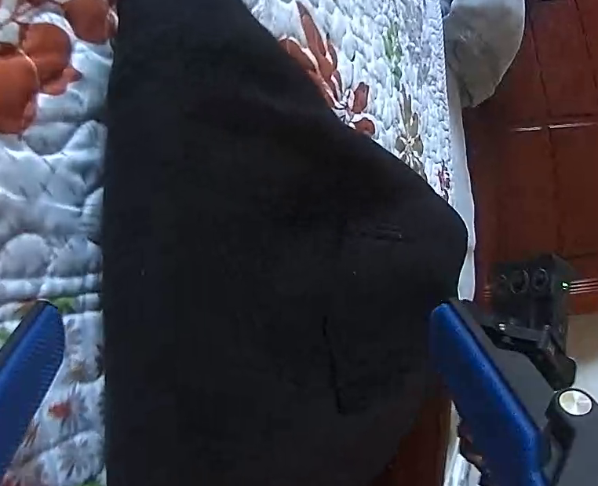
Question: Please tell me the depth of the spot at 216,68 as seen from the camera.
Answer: 5.9 inches

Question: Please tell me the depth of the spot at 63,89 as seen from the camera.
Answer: 4.9 inches

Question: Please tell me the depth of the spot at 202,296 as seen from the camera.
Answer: 6.2 inches

